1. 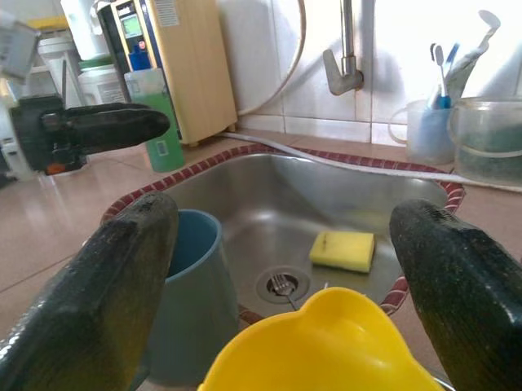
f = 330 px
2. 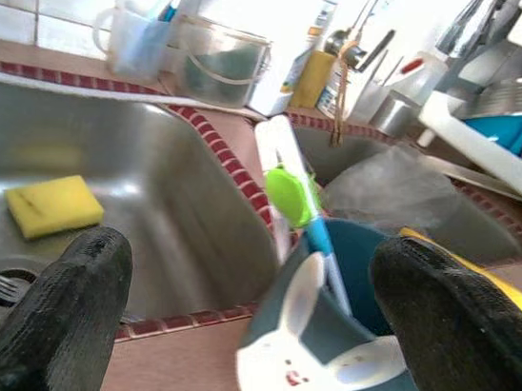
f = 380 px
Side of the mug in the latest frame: left.
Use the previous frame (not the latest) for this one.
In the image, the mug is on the right.
